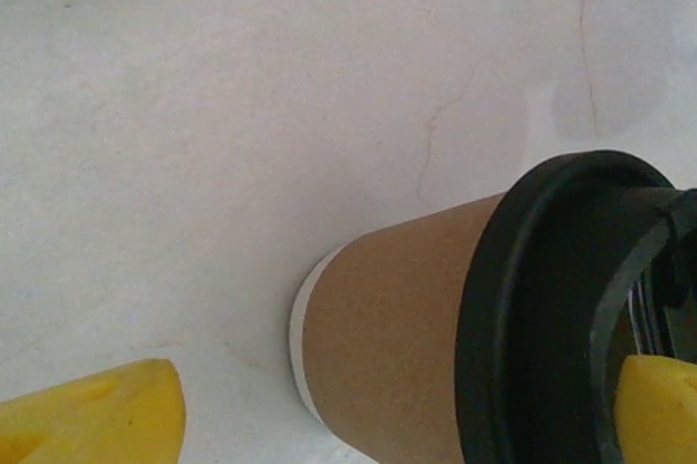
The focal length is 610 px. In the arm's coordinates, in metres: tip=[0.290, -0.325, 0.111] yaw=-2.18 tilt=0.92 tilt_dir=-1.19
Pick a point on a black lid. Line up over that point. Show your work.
Black lid: at (601, 265)
Where the gripper would land: (200, 368)
Error right in the picture ~ 0.026 m
Error up in the picture ~ 0.018 m
Picture right, in the arm's axes = (cos(yaw), sin(yaw)) = (cos(-2.18), sin(-2.18)) = (-0.572, -0.820)
Picture up, in the arm's axes = (-sin(yaw), cos(yaw)) = (0.820, -0.572)
Move = error right * picture right + error up * picture up = 0.026 * (-0.572, -0.820) + 0.018 * (0.820, -0.572) = (0.000, -0.032) m
New position = tip + move = (0.290, -0.325) + (0.000, -0.032) = (0.290, -0.357) m
Distance to move = sqrt(0.000**2 + (-0.032)**2) = 0.032 m
Lined up already (within 0.02 m)? 0.032 >= 0.02, so no
